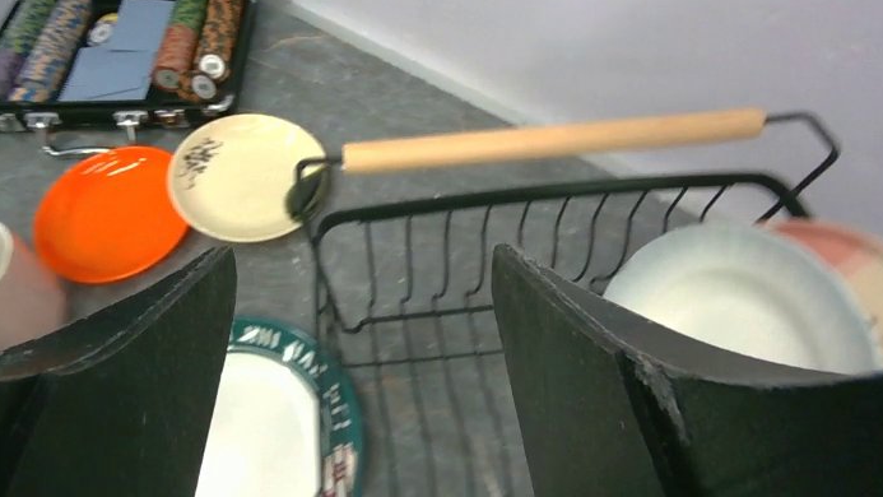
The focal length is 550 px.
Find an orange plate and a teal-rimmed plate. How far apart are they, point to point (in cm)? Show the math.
Orange plate: at (111, 226), depth: about 52.0 cm
Teal-rimmed plate: at (287, 432), depth: about 41.2 cm
Offset across the image: about 23.6 cm
Depth offset = 52.0 - 41.2 = 10.8 cm
Distance = sqrt(offset across the image^2 + depth offset^2) = sqrt(23.6^2 + 10.8^2) = 26.0 cm
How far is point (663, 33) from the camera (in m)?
0.452
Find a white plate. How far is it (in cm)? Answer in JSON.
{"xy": [719, 280], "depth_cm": 35.1}
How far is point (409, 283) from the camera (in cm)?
48.0
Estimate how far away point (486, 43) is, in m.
0.577
